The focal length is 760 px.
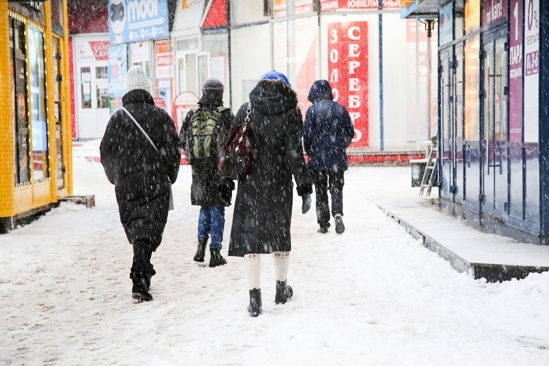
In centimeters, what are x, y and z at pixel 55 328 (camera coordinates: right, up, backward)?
(-159, -106, -549)

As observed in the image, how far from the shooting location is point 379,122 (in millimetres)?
20875

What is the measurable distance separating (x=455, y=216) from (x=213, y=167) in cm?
426

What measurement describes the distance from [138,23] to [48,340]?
22.7 metres

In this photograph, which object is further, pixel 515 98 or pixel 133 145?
pixel 515 98

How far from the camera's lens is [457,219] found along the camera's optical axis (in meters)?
10.1

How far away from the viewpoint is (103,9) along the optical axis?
1238 inches

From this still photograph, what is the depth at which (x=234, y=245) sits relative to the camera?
5.75m

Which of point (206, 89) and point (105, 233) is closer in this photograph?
point (206, 89)

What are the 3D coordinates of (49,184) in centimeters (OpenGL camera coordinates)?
(-372, -2, -1251)

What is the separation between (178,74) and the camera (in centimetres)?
2481

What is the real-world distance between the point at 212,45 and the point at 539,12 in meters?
16.5

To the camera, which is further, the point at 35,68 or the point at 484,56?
the point at 35,68

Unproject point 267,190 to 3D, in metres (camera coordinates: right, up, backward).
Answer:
(-0.05, -0.06, -5.77)

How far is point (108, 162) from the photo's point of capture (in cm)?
637

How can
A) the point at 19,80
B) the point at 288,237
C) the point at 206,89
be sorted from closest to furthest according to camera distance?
the point at 288,237, the point at 206,89, the point at 19,80

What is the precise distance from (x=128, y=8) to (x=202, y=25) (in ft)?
16.3

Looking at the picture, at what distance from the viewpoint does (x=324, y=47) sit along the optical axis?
68.3 ft

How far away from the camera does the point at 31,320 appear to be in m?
5.72

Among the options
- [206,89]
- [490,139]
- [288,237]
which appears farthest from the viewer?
[490,139]

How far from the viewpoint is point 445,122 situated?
11867 mm

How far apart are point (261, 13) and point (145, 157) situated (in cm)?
1656

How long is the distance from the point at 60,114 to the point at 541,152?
8.91 meters
